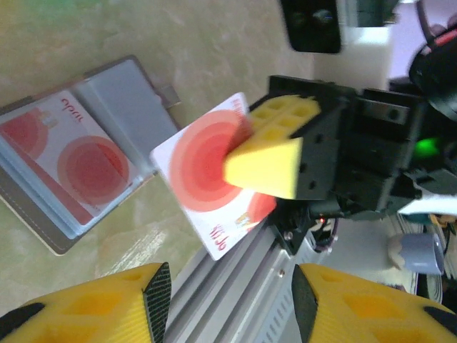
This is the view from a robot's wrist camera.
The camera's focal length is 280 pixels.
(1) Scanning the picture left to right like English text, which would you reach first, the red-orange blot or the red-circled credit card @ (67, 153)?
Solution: the red-circled credit card
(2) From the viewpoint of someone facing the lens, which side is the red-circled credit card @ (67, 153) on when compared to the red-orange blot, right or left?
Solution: right
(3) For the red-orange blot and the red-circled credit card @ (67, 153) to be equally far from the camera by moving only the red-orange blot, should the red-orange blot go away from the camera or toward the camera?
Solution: away from the camera
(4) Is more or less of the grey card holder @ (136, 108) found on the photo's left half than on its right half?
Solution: more
